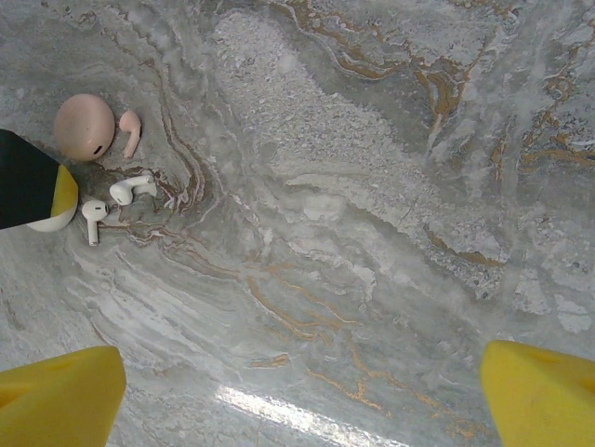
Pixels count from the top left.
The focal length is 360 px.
Can you see a pink earbud? Write 1 for yes and 0 for no.
1
Find a pink round case and give the pixel.
(83,126)
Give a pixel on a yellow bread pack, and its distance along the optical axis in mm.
I don't see any yellow bread pack in this image.
